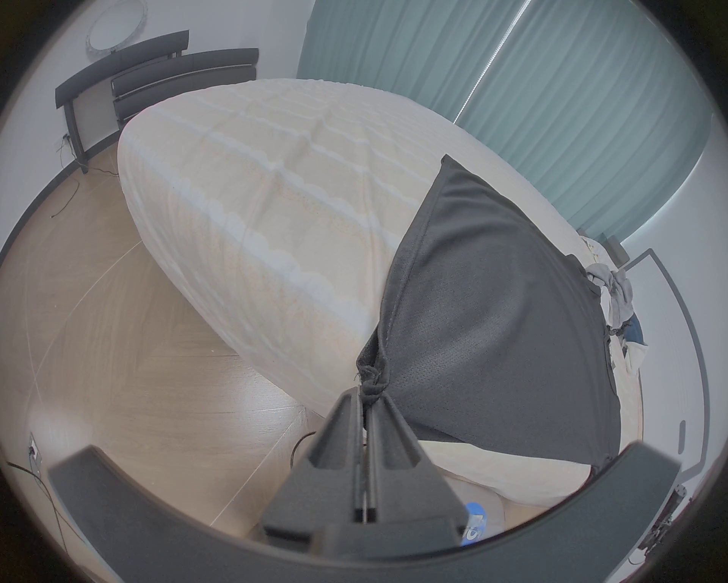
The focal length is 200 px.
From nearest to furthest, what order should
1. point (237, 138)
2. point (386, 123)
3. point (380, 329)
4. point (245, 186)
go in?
point (380, 329) < point (245, 186) < point (237, 138) < point (386, 123)

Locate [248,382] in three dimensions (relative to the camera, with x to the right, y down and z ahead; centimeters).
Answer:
(-28.1, 22.3, 41.5)

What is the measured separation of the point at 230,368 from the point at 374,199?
498mm

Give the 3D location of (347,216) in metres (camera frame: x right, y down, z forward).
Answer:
(-0.013, -0.063, 0.160)

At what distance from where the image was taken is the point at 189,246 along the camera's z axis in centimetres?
13.9

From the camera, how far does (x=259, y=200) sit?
14.1 centimetres

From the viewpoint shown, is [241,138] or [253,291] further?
[241,138]

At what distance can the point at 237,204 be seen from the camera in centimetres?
13.4

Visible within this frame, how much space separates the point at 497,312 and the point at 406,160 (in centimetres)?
25.0

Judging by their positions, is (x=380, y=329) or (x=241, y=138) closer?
(x=380, y=329)

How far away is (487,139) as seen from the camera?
1058 mm

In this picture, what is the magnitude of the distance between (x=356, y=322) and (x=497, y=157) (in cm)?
123.0

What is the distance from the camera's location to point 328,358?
0.409 ft

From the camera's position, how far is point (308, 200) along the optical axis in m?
0.16

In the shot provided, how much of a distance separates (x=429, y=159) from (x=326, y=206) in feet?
0.90

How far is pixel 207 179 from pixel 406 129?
45.3 cm

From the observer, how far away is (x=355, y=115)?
12.56 inches

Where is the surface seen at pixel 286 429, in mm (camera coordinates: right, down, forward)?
(-185, 330, 396)

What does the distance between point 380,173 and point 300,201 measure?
117 mm

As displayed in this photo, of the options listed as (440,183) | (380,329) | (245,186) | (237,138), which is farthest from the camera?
(440,183)

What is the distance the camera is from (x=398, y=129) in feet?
1.18

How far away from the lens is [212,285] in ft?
0.49

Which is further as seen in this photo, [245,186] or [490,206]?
[490,206]
